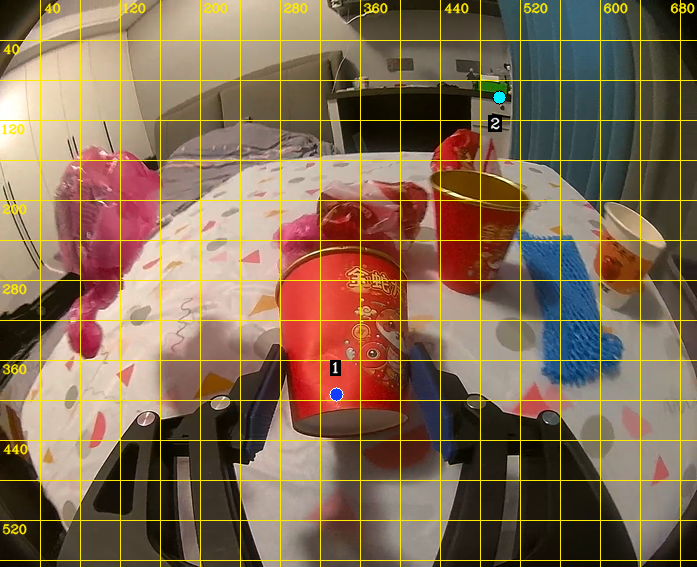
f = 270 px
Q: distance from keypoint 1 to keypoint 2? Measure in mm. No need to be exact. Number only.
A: 1403
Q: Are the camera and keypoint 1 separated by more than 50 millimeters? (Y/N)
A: Y
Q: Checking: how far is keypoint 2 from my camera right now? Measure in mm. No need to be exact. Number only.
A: 885
